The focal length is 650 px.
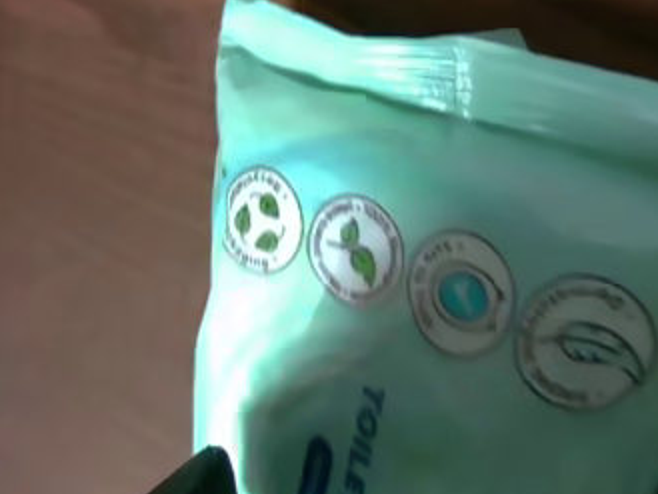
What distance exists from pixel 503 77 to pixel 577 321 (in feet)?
0.097

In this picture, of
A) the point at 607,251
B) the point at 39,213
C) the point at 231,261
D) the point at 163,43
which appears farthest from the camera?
the point at 39,213

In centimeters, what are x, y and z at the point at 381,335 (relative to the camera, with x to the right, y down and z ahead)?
(0.7, 1.1, 8.0)

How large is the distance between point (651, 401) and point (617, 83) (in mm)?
37

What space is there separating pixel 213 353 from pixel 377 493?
0.104ft

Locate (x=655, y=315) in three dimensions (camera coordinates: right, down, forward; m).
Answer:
(0.037, 0.008, 0.069)

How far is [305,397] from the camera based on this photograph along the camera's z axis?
8.4 cm

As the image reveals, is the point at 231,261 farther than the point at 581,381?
Yes

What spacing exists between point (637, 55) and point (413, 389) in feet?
0.175

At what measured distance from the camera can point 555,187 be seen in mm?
72

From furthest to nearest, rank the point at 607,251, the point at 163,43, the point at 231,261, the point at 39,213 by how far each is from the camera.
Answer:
the point at 39,213 > the point at 163,43 > the point at 231,261 > the point at 607,251

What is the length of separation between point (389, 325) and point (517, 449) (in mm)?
22

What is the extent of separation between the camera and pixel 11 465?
17.9 cm

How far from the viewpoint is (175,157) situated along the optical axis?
0.427ft

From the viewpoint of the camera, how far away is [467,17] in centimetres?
9.4

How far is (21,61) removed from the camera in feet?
0.490

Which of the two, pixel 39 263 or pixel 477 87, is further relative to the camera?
pixel 39 263

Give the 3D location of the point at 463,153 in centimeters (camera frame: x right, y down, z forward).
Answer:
(1.6, -1.1, 7.6)

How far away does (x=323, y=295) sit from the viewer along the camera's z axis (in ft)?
0.273

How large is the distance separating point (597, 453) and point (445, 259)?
0.097 ft

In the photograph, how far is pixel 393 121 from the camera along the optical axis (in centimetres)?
8.1

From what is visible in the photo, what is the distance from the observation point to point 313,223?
0.083 m

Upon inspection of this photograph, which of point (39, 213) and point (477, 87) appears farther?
point (39, 213)
